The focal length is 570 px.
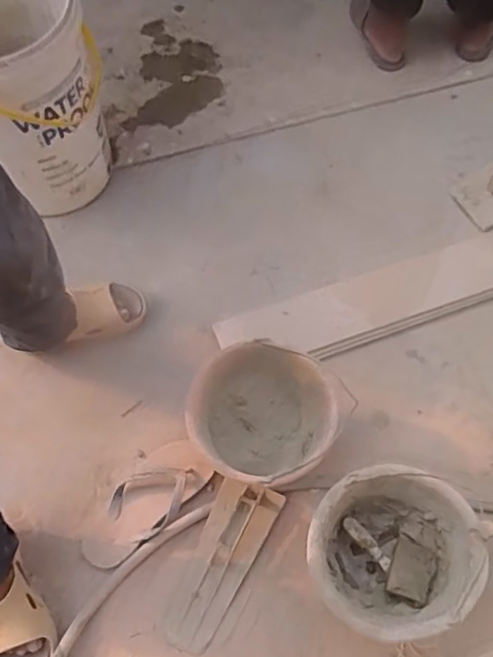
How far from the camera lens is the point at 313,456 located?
87.3 centimetres

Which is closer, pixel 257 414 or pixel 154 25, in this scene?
pixel 257 414

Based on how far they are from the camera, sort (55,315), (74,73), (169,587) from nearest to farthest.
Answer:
(55,315) < (169,587) < (74,73)

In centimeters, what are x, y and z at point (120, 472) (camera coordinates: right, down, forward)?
(-22.5, 26.4, 101.1)

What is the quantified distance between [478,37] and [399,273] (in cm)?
66.2

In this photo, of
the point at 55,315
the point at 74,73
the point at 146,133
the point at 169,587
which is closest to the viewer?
the point at 55,315

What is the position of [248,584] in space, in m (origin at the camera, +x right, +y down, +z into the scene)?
(0.003, 0.427, 0.900)

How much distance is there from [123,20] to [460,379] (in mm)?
1185

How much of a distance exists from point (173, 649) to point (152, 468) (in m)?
0.30

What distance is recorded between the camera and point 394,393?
1.08m

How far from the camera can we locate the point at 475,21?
146.5 cm

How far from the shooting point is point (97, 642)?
89.4cm

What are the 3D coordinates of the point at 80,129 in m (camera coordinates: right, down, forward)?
(-0.309, -0.361, 1.155)

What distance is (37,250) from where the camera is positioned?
0.71m

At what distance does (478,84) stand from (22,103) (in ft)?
3.43

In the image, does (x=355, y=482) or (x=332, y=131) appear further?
(x=332, y=131)

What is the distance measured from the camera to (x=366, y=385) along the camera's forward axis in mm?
1093

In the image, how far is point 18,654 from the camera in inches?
33.39

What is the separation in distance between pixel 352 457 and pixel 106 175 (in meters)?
0.79

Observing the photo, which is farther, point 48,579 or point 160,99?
point 160,99

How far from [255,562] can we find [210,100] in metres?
1.04

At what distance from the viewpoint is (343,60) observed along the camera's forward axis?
1482mm

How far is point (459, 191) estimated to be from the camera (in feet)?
4.38
